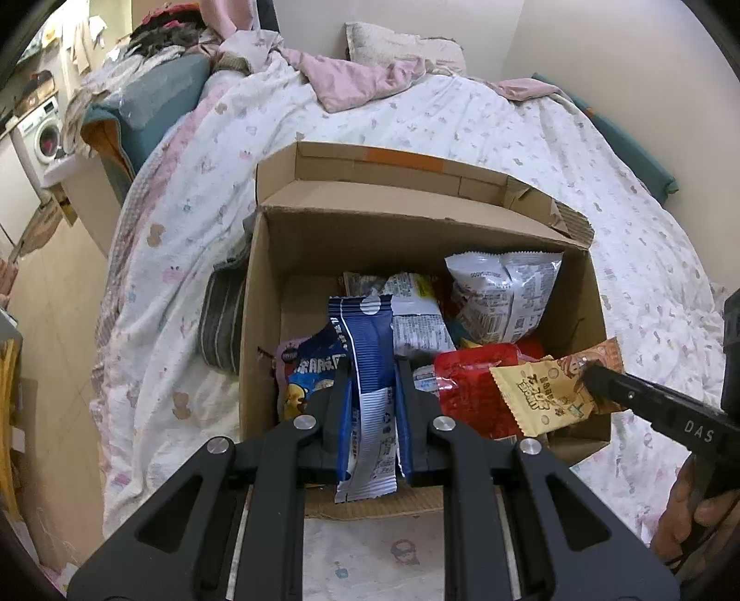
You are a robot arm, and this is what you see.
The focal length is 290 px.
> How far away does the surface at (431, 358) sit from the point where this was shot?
20.1 centimetres
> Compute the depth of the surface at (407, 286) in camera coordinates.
22.1 centimetres
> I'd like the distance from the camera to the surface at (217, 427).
20.9 centimetres
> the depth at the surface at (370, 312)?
11.9 centimetres
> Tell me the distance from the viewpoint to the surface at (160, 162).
26.9 centimetres
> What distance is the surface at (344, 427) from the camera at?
7.9 centimetres
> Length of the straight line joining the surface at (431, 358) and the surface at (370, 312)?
10.0 centimetres
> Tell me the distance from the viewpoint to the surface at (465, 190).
34.8 centimetres
